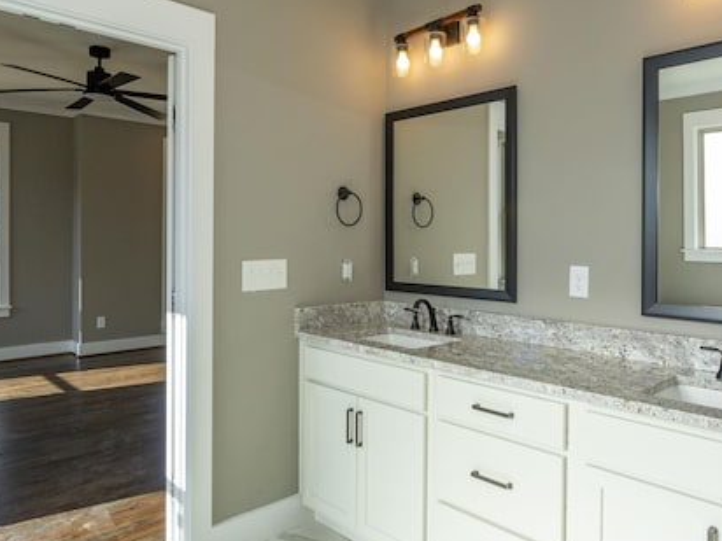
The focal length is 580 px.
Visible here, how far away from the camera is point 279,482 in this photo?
107 inches

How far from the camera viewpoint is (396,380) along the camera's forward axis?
2.25 metres

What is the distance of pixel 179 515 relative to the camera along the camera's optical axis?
2.44 metres

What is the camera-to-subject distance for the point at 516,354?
7.18ft

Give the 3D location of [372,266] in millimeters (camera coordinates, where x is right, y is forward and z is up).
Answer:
(62, 3067, 21)

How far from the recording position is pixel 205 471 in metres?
2.44

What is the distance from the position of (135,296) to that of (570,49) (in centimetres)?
584

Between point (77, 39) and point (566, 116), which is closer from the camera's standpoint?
point (566, 116)

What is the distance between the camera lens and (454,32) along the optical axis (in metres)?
2.68

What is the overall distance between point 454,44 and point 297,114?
81 centimetres

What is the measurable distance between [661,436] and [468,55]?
185 cm

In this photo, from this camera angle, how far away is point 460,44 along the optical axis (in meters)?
2.69

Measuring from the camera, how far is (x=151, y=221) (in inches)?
272

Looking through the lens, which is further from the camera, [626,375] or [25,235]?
[25,235]

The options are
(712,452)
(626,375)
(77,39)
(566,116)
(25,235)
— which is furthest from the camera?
(25,235)

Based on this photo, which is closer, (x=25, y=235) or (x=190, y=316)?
(x=190, y=316)

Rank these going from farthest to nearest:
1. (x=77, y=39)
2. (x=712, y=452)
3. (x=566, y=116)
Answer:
(x=77, y=39) → (x=566, y=116) → (x=712, y=452)

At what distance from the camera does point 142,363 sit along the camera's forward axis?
621 cm

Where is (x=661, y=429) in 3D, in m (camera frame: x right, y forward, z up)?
(0.80, 1.54, -0.43)

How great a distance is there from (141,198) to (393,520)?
5.60 meters

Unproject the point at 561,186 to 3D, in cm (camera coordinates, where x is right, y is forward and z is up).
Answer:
(81, 232, 34)

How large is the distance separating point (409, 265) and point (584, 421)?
1.42 meters

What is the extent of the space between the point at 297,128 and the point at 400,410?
53.1 inches
